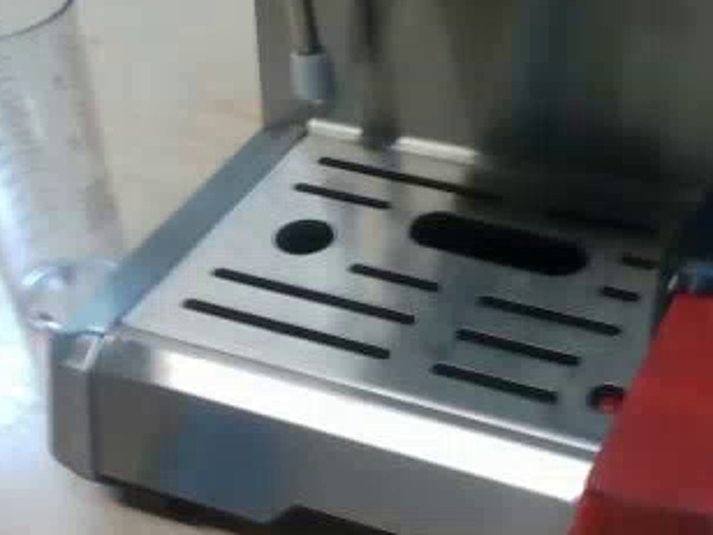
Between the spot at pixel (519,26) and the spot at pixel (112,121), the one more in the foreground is the spot at pixel (519,26).
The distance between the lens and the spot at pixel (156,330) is 40.3 cm.
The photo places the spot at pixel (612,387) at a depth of 36.6 cm.
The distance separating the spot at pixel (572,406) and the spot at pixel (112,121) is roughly 31.0 cm.
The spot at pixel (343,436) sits 37.0 cm from the camera.
